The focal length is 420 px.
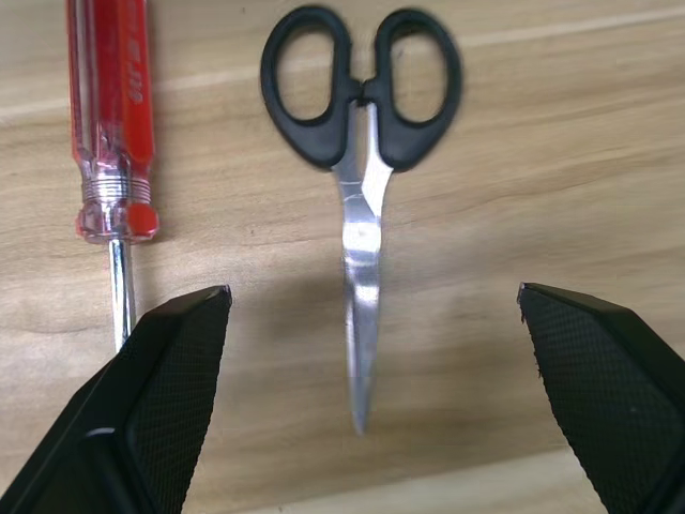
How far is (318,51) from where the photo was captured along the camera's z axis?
0.474ft

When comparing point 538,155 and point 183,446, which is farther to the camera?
point 538,155

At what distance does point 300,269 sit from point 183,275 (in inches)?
1.51

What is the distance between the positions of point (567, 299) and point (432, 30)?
0.105 metres

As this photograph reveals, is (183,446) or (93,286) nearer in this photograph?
(183,446)

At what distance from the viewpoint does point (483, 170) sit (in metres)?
0.141

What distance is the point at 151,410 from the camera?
0.203 feet

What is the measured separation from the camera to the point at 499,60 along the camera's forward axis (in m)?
0.144

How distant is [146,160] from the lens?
0.131m

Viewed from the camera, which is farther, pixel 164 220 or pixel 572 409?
pixel 164 220

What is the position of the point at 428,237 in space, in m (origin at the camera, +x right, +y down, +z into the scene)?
(0.028, -0.007, 0.139)

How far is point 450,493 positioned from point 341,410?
43 millimetres

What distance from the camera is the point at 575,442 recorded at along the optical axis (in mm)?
80

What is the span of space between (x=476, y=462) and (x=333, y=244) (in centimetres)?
8.3

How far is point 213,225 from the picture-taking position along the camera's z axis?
5.51 inches

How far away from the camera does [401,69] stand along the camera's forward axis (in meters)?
0.144

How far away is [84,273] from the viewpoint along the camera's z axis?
0.452 ft

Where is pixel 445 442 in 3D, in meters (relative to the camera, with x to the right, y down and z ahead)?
(0.033, 0.059, 0.134)

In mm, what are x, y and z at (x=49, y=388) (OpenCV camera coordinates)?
(-94, 42, 134)

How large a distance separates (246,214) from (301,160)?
26mm

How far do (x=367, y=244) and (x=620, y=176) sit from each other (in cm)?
8.9
